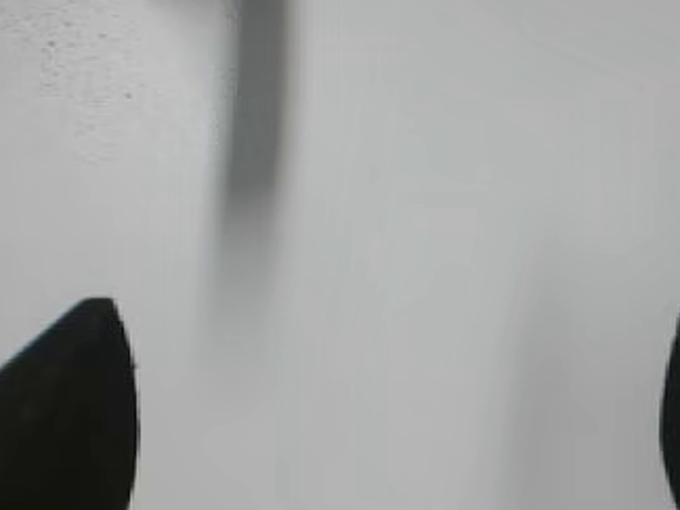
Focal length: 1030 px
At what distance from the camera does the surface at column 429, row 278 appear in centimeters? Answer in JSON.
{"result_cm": 32.1}
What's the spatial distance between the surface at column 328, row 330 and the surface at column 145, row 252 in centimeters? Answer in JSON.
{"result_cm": 6.2}
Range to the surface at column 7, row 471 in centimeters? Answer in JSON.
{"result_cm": 9.1}
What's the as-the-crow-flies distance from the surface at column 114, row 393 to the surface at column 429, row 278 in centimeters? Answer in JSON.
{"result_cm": 21.2}
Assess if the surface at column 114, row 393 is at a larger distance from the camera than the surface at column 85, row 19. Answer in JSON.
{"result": false}
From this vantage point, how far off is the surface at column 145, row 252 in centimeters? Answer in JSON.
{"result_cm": 33.0}
